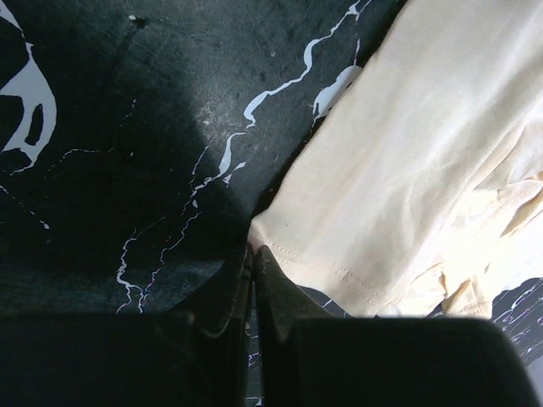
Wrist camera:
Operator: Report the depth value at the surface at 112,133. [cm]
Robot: 9.8 cm or so.
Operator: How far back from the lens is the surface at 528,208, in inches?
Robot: The surface at 528,208 sits about 8.6 in away.
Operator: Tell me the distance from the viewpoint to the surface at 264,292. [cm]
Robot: Depth: 9.5 cm.
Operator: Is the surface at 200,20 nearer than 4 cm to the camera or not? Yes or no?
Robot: no
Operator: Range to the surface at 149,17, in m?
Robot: Its depth is about 0.085 m.
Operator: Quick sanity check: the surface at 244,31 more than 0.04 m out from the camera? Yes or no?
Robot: yes
